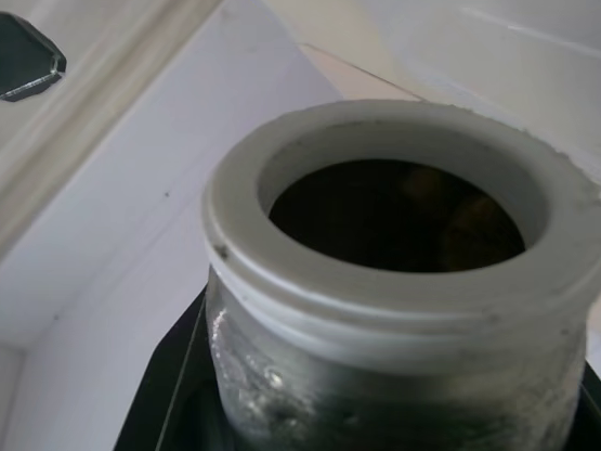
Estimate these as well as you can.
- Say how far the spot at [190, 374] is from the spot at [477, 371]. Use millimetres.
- 39mm
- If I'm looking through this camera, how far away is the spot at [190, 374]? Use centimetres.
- 6.1cm
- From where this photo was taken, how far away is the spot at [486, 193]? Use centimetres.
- 6.3cm
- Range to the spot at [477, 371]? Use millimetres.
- 53mm
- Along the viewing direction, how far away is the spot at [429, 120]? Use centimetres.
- 6.1cm
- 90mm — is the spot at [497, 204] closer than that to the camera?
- yep
